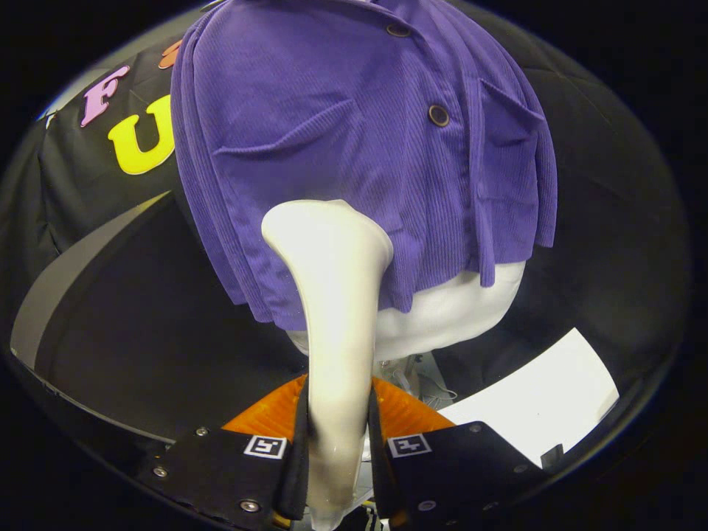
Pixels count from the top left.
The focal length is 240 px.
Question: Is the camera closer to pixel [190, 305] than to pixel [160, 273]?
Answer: no

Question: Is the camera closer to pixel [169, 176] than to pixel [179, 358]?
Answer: no

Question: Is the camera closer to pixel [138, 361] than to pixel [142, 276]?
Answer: yes

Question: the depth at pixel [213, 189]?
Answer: 0.166 m

